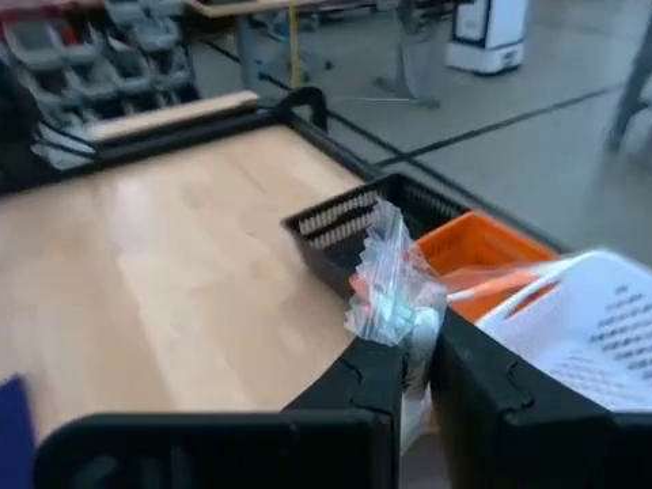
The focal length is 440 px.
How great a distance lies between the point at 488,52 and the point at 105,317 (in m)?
3.532

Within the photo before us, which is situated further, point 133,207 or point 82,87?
point 82,87

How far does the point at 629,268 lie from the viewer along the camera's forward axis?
11.48 inches

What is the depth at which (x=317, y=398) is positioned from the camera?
0.062 meters

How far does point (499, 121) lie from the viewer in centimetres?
271.2

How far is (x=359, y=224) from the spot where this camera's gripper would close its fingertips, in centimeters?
37.0

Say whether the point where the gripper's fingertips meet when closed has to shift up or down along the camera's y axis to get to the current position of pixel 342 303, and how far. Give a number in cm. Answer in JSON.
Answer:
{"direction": "down", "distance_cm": 3.5}

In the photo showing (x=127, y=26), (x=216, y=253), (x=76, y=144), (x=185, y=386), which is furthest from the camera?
(x=127, y=26)

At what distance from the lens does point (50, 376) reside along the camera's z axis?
1.197ft

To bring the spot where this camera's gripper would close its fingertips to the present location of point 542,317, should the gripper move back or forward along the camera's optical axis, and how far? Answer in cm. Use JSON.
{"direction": "forward", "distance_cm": 19.1}

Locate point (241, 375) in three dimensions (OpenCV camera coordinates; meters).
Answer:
(-0.065, 0.103, 0.352)

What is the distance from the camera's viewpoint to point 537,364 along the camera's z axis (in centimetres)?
31.4

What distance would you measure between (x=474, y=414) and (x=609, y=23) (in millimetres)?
5844

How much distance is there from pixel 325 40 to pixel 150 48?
2789mm

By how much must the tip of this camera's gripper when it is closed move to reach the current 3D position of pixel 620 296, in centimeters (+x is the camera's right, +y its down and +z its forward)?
(19.4, 1.9, 19.4)

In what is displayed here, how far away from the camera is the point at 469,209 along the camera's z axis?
0.414m

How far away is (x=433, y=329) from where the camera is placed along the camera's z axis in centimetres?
8.9

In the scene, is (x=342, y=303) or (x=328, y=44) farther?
(x=328, y=44)

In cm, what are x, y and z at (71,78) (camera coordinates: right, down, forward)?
(-106.6, -70.1, 195.2)

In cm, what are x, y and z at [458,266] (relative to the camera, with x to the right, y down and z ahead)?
(13.0, 2.2, 41.9)

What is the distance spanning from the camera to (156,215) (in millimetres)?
544

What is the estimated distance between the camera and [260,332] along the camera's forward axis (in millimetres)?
386

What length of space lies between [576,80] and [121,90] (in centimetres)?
313.4

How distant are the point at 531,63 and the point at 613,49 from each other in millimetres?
901

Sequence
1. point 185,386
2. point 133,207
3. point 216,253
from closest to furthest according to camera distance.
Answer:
point 185,386 → point 216,253 → point 133,207

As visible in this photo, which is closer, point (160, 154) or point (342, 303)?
point (342, 303)

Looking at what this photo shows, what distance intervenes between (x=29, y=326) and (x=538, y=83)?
363.3cm
